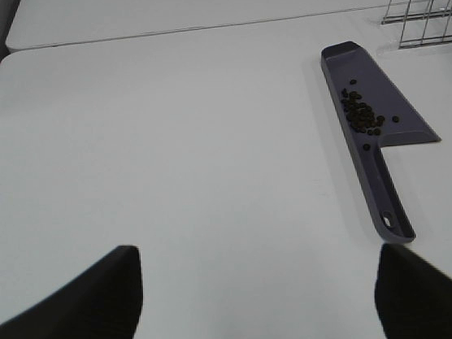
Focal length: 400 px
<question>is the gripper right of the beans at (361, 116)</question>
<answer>No</answer>
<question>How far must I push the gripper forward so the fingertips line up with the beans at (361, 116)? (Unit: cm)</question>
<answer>41.9</answer>
